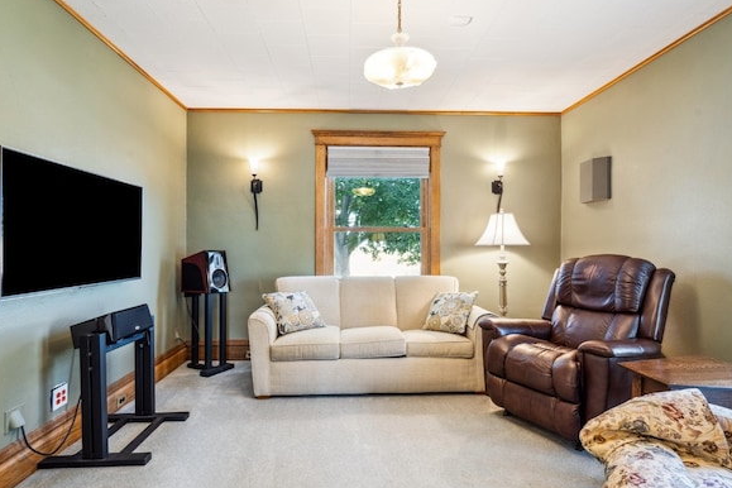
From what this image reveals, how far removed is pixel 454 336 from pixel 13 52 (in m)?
3.27

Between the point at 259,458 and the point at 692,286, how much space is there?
2.91 m

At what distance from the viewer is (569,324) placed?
295 centimetres

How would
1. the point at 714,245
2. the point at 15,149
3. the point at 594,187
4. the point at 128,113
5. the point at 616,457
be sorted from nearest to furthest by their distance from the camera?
the point at 616,457, the point at 15,149, the point at 714,245, the point at 128,113, the point at 594,187

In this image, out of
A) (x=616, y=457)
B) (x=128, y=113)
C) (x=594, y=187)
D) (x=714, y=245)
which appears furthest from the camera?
(x=594, y=187)

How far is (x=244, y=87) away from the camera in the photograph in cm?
357

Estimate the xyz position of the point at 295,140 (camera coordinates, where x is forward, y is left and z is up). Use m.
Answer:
(4.19, 0.73, 1.06)

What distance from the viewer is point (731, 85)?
97.1 inches

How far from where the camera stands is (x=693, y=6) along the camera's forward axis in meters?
2.43

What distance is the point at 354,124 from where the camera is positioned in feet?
13.9

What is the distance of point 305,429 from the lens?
2.57m

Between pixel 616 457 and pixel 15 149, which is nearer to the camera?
pixel 616 457

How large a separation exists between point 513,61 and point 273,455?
3.14 m

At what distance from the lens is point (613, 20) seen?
256 cm

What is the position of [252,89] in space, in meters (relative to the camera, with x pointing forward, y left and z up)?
(3.60, 1.01, 1.36)

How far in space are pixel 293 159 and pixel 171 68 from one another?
4.50 feet

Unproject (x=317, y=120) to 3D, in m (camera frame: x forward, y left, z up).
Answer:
(4.21, 0.50, 1.26)

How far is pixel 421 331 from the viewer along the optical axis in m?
3.53

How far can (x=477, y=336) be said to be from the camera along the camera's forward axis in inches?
127

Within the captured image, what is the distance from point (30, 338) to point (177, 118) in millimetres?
2517

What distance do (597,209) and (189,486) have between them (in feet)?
12.4

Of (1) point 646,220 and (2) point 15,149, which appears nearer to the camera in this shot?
(2) point 15,149

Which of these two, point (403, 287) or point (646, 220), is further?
point (403, 287)
